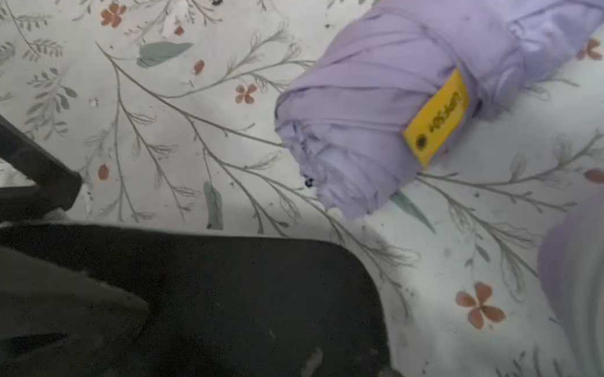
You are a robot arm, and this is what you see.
In terms of distance from the camera, does point (445,342) exceed point (140,206)?
A. Yes
B. No
Answer: B.
Compared with point (67,87), is point (191,224) farther from the camera?
A. No
B. Yes
Answer: A.
What's the range from the camera to point (255,222)?
A. 16.5 cm
B. 29.5 cm
Answer: A.
